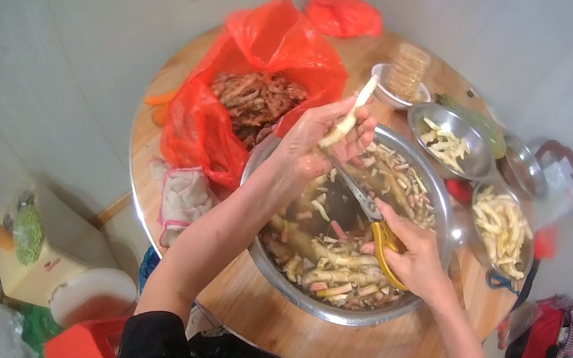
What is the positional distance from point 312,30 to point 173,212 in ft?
1.23

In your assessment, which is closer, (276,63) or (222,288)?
(276,63)

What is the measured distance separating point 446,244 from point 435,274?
0.13 meters

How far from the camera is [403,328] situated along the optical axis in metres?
0.38

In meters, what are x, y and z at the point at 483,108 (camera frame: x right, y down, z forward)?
(0.819, -0.317, 0.810)

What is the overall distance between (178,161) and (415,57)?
615 mm

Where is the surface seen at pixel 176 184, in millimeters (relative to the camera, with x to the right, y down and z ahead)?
(-190, 7, 414)

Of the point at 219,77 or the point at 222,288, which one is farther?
the point at 219,77

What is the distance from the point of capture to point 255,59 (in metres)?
0.31

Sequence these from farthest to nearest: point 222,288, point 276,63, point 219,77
point 219,77
point 222,288
point 276,63

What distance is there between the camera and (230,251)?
0.30m

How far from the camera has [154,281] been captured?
270 mm

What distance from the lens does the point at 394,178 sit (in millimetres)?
443

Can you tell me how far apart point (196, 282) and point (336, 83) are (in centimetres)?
37.5

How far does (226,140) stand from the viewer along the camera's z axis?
41.3 centimetres

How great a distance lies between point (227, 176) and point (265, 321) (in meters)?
0.25

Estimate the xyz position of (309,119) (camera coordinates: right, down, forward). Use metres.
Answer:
(0.027, -0.072, 0.305)

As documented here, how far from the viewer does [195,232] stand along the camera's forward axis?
294 mm

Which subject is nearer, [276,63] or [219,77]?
[276,63]

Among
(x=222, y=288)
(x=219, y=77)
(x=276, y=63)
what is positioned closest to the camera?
(x=276, y=63)

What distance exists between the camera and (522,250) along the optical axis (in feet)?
1.50

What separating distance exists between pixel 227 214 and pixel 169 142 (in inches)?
10.54

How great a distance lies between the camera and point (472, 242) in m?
0.49
